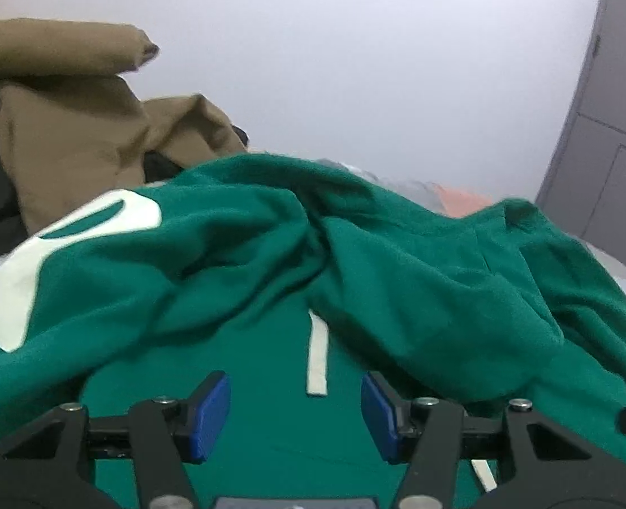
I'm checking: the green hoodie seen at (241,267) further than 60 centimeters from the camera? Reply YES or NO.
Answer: NO
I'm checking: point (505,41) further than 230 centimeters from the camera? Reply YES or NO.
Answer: NO
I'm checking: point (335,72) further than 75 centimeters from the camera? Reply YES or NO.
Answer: YES
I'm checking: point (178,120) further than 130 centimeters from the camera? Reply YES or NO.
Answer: NO
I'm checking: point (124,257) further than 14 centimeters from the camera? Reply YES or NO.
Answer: YES
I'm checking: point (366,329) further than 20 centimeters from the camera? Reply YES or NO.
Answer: YES
